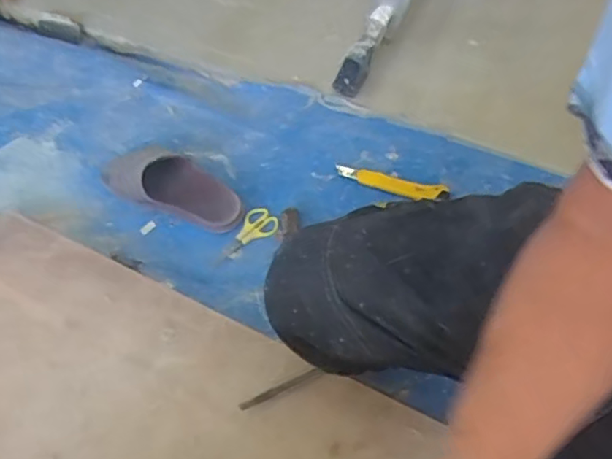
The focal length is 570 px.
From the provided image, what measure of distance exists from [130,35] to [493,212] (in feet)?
3.003

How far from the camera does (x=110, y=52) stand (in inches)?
43.87

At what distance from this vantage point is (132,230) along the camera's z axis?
86.9 centimetres

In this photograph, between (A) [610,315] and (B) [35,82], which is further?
(B) [35,82]

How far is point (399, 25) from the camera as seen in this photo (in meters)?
1.065

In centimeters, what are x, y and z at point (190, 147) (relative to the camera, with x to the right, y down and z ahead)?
(-19.3, -13.9, 95.5)

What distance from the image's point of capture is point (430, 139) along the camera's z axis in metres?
0.946

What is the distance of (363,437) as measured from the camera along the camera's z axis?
25.81 inches

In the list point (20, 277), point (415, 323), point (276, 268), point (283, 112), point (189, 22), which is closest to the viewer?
point (415, 323)

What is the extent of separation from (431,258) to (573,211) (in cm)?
17.8

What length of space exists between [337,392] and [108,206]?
462mm

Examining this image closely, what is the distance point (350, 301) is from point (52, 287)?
1.500ft

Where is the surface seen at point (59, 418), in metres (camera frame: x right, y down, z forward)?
(-0.289, 0.222, 0.676)

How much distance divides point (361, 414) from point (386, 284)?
231 millimetres

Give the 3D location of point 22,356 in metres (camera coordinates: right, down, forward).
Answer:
(-0.355, 0.159, 0.720)

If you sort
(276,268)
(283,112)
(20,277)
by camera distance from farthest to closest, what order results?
1. (283,112)
2. (20,277)
3. (276,268)

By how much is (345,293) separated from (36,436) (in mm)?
416

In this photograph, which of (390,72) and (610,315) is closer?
(610,315)

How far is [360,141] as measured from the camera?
94.4 cm

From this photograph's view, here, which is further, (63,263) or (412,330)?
(63,263)

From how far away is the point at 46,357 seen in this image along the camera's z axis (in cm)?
72.1

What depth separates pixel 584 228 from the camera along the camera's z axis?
328mm

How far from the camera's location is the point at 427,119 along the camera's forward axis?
3.214 feet
